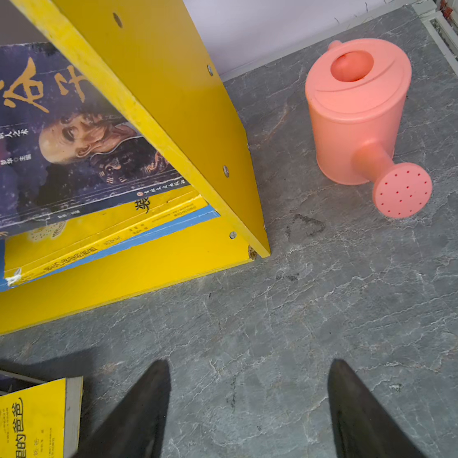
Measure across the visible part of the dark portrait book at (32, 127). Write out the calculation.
Actual span ~ 14.4 cm
Opposite edges: (25, 44), (42, 226)
Span in the image = sqrt((42 - 25)**2 + (226 - 44)**2) = 183 px
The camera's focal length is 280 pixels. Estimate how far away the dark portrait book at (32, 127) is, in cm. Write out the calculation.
Distance from the camera = focal length * actual span / span in the image = 280 * 14.4 / 183 = 22.0 cm
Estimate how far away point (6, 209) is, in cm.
20.7
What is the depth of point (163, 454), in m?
0.309
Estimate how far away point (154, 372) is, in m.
0.083
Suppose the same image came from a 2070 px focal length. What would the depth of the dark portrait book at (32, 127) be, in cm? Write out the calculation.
Distance from the camera = focal length * actual span / span in the image = 2070 * 14.4 / 183 = 162.9 cm
